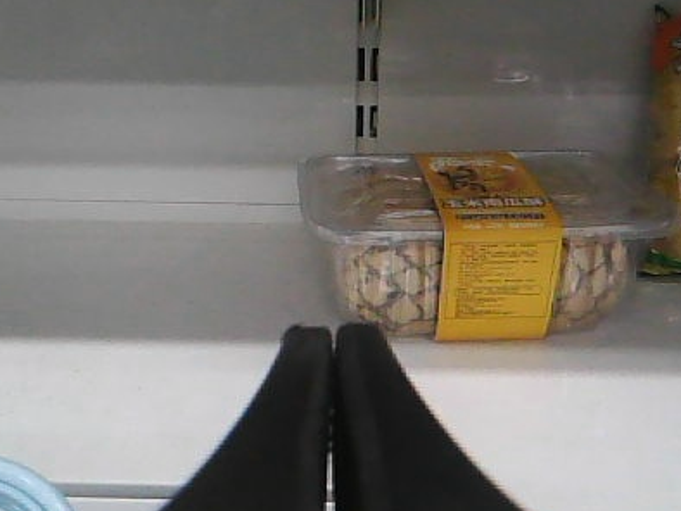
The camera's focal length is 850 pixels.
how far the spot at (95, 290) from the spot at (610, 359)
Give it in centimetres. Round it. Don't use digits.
Thirty-seven centimetres
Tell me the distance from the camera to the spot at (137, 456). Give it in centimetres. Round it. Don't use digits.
Forty-seven centimetres
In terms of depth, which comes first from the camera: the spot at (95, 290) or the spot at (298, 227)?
The spot at (95, 290)
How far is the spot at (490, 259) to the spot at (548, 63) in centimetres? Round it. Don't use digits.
Twenty-three centimetres
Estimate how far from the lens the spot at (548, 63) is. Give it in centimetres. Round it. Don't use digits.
Sixty-eight centimetres
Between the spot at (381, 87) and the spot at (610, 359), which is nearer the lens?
The spot at (610, 359)
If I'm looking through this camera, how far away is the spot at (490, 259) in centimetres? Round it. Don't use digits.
Fifty-two centimetres
